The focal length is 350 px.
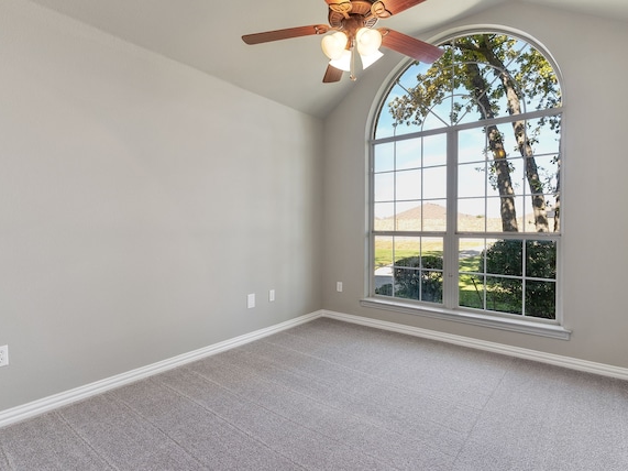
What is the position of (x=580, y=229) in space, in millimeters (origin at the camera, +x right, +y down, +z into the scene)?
(2092, -48, 2787)

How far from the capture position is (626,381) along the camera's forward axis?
8.55ft

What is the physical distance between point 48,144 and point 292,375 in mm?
2243

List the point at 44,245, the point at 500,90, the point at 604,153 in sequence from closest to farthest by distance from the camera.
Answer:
1. the point at 44,245
2. the point at 604,153
3. the point at 500,90

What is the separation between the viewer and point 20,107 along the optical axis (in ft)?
6.74

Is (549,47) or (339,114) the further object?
(339,114)

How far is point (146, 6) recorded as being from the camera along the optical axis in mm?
2309

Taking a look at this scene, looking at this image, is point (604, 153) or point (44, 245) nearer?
point (44, 245)

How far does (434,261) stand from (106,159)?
9.97 feet

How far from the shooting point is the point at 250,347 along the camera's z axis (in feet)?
10.7

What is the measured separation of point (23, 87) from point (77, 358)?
1.71 metres

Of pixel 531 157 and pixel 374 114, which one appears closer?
pixel 531 157

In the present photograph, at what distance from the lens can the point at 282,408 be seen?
86.3 inches

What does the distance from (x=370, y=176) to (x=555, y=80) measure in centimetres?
185

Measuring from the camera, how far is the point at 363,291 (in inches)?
158

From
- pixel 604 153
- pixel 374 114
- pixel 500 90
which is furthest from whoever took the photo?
pixel 374 114

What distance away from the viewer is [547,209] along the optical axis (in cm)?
302

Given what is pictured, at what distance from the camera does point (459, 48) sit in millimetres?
3428

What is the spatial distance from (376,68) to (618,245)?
272 cm

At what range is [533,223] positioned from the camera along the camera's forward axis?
10.1 feet

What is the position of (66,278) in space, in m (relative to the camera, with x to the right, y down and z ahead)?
(-1.59, 0.28, 2.25)

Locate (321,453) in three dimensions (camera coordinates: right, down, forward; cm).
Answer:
(4, 110, 177)

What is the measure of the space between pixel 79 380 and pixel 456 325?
3103 mm
